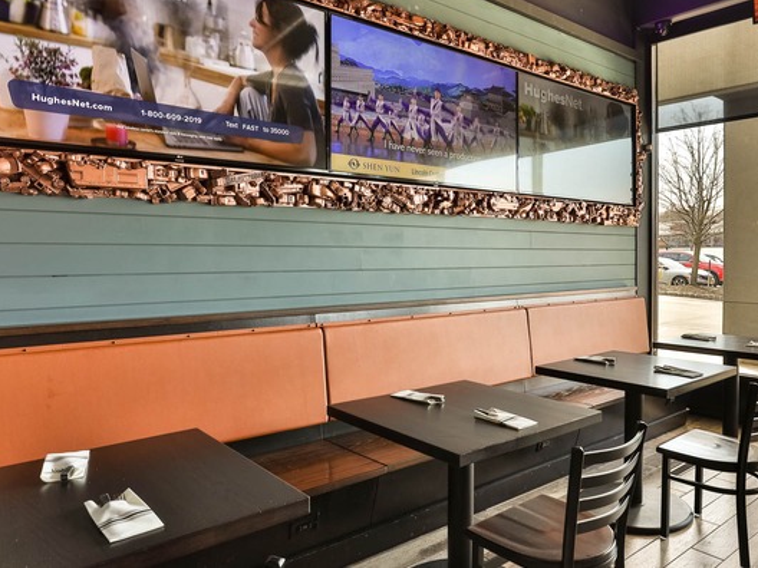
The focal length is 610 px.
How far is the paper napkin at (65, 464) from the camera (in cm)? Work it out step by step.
Edge pixels: (41, 468), (89, 464)
Real span ≈ 13.9 cm
Apparent span = √((89 − 41)² + (468 − 464)²) = 48 px
Depth = focal length × real span / apparent span = 610 × 13.9 / 48 = 176.6 cm
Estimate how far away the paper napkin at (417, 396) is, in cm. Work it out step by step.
Edge pixels: (392, 393), (445, 402)
Real span ≈ 23.3 cm
Apparent span = √((445 − 392)² + (402 − 393)²) = 54 px
Depth = focal length × real span / apparent span = 610 × 23.3 / 54 = 263.2 cm
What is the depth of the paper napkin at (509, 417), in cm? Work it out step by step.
Edge pixels: (474, 409), (531, 426)
Real span ≈ 22.5 cm
Apparent span = √((531 − 474)² + (426 − 409)²) = 59 px
Depth = focal length × real span / apparent span = 610 × 22.5 / 59 = 232.6 cm
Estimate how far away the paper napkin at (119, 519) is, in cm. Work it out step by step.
Edge pixels: (84, 502), (164, 526)
Real span ≈ 19.9 cm
Apparent span = √((164 − 84)² + (526 − 502)²) = 84 px
Depth = focal length × real span / apparent span = 610 × 19.9 / 84 = 144.5 cm
